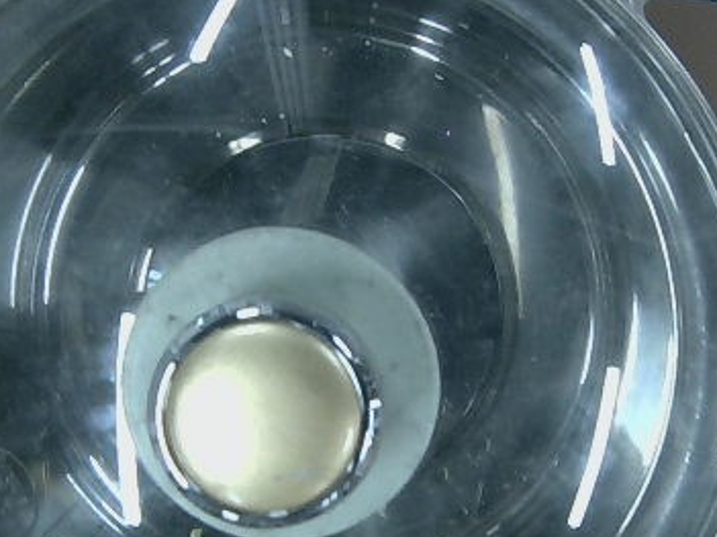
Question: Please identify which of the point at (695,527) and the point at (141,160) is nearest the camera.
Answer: The point at (695,527).

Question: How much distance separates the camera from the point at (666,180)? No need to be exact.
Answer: 242 mm.

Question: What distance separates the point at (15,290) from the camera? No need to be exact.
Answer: 283 mm.

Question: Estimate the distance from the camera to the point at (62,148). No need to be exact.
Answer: 276 mm.

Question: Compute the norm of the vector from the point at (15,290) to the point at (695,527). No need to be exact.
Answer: 203 mm.

